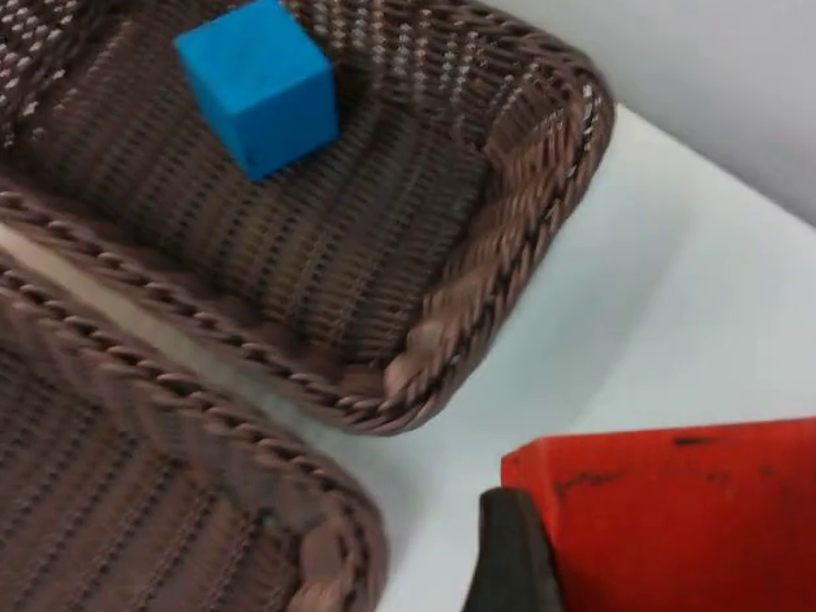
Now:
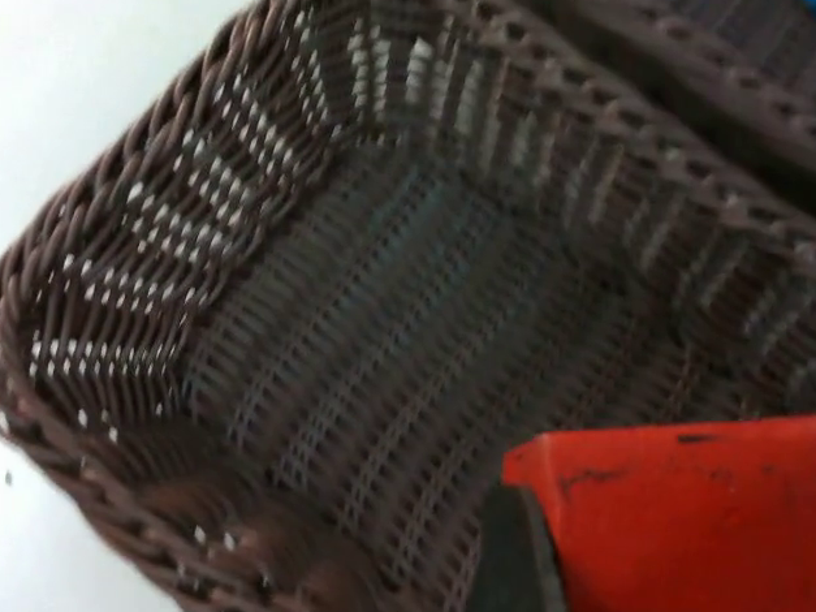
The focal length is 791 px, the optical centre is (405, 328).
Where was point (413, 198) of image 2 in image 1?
out of view
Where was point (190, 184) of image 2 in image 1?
out of view
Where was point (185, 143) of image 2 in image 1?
out of view
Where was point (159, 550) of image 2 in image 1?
out of view
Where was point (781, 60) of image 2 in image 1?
[235, 216]
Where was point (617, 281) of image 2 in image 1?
[102, 409]
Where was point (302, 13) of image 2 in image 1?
out of view
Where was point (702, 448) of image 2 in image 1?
on the gripper
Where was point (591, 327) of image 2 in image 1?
[84, 447]
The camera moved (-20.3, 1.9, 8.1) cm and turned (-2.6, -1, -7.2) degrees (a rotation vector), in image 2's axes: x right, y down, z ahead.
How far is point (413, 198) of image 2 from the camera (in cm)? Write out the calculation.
Same point in image 1: out of view, so can't triangulate
Estimated depth ≈ 28.6 cm
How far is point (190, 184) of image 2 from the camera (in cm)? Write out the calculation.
Same point in image 1: out of view, so can't triangulate
Estimated depth ≈ 25.4 cm
